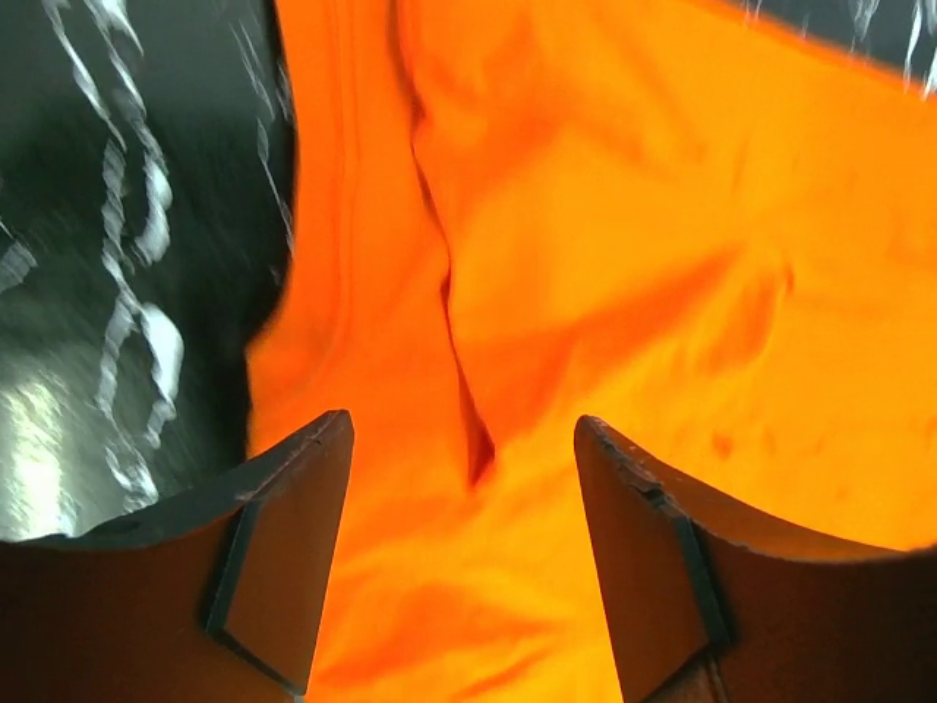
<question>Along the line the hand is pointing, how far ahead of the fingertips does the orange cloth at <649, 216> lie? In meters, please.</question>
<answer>0.110 meters</answer>
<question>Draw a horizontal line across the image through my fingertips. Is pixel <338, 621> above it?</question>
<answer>no</answer>
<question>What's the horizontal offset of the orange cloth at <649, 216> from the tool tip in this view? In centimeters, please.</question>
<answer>7.3 centimeters right</answer>
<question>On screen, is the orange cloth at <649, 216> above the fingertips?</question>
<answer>yes</answer>
